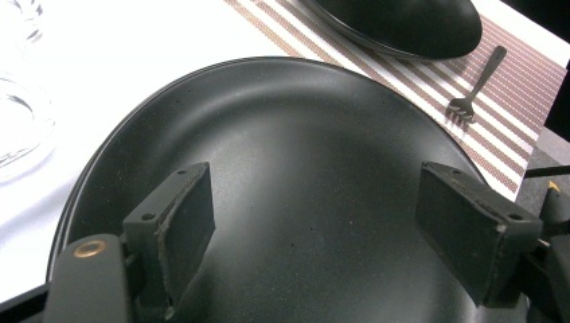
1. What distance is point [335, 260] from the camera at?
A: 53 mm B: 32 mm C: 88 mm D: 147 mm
D
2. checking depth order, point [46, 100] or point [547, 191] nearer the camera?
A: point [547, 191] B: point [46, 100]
B
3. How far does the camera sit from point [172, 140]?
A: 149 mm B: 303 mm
A
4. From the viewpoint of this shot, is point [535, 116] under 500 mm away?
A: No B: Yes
B
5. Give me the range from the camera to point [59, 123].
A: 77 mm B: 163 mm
B
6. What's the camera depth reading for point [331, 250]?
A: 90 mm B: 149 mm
B
